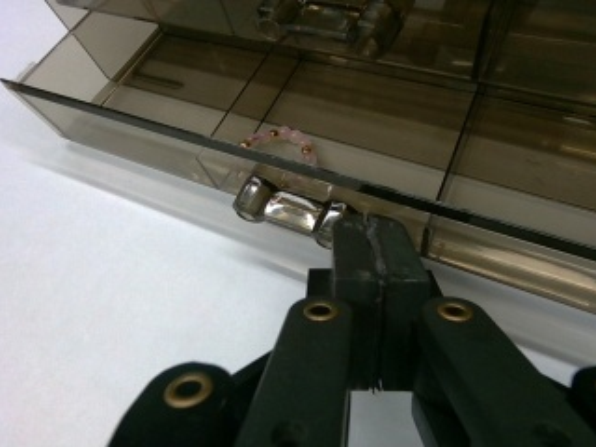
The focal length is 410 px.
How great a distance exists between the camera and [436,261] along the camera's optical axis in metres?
0.100

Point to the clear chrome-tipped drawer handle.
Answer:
(287, 205)

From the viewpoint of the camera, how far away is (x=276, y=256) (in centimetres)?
12.9

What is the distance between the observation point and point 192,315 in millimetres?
126

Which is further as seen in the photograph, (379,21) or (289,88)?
(289,88)

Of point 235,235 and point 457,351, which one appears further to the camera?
point 235,235

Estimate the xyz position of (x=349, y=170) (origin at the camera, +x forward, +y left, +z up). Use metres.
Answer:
(0.138, -0.018, 0.018)

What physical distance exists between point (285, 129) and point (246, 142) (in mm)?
19

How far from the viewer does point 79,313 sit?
0.441 feet

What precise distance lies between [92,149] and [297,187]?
4.33 inches

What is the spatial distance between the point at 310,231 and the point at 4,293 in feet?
0.369

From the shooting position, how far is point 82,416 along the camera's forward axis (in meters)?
0.118

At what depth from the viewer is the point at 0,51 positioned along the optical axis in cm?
21.9

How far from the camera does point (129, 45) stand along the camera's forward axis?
178 millimetres

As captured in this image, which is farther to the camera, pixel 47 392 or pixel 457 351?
pixel 47 392

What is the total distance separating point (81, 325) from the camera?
13.2 centimetres

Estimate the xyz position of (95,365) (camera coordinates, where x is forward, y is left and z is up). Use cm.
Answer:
(12.5, 6.0, -4.2)

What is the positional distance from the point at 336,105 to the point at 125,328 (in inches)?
4.12
